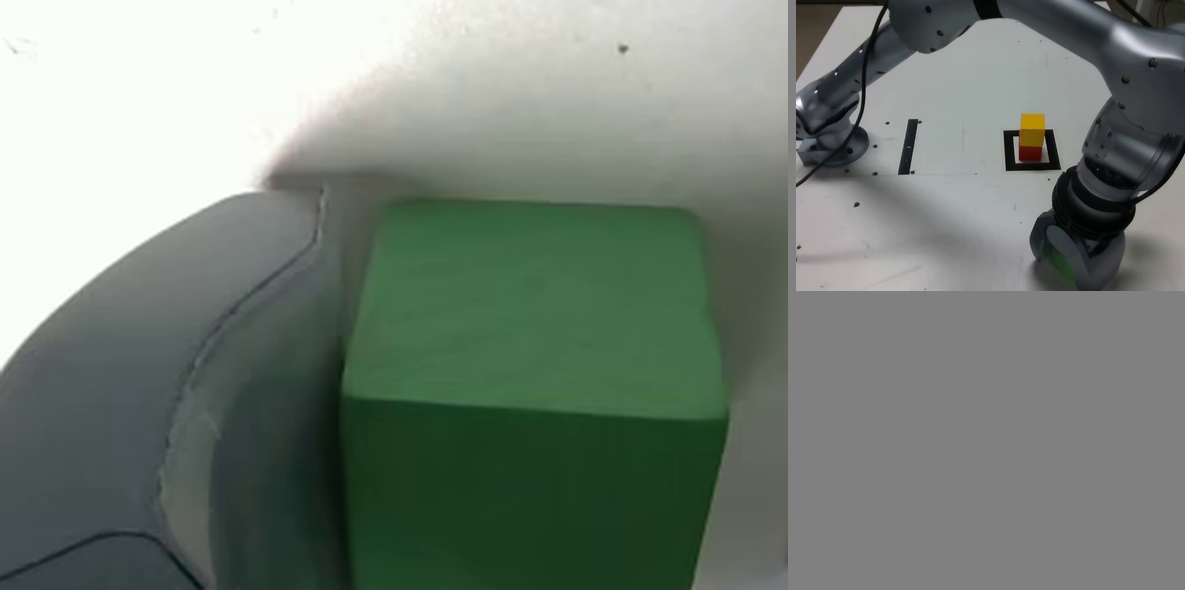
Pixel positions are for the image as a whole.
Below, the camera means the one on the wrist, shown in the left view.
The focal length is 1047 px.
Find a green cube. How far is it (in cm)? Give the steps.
Location: (537, 402)
Opposite edges: (343, 406), (727, 406)
Span in the image = 727 - 343 = 384 px
Physical span ≈ 3.9 cm
Depth = focal length · physical span / span in the image = 1047 · 3.9 / 384 = 10.6 cm
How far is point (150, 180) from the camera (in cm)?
14.6
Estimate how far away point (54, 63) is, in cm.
13.7
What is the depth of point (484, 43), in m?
0.126
